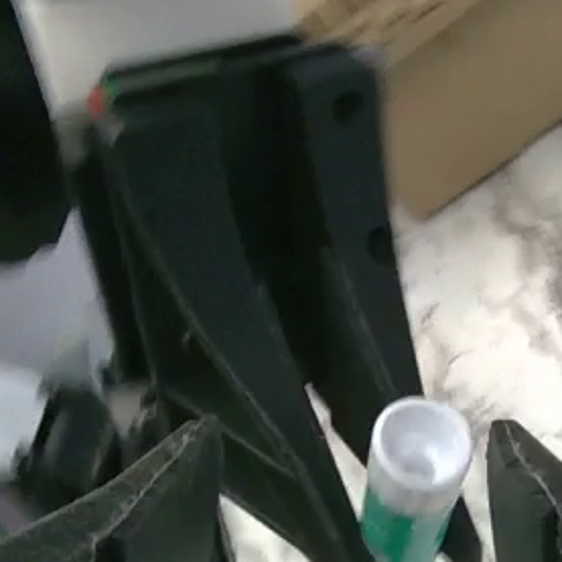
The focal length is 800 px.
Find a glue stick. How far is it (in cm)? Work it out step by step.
Position in the image: (412, 500)
Edge pixels: (363, 502), (452, 514)
Apparent size = √((452 − 363)² + (514 − 502)²) = 90 px
Actual size ≈ 1.8 cm
Distance = focal length × actual size ÷ apparent size = 800 × 1.8 ÷ 90 = 16.0 cm
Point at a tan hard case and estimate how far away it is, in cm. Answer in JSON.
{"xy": [546, 23], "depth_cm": 53.9}
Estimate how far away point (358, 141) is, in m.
0.181
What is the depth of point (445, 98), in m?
0.556
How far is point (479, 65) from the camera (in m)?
0.546
